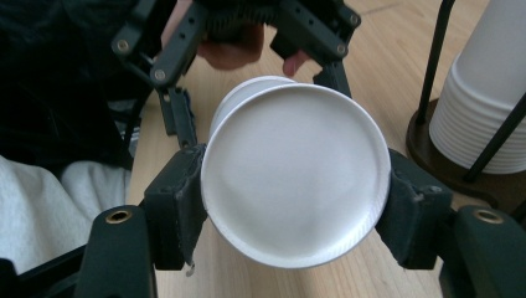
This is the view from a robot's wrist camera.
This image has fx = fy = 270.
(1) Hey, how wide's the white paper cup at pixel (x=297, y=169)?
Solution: About 55 mm.
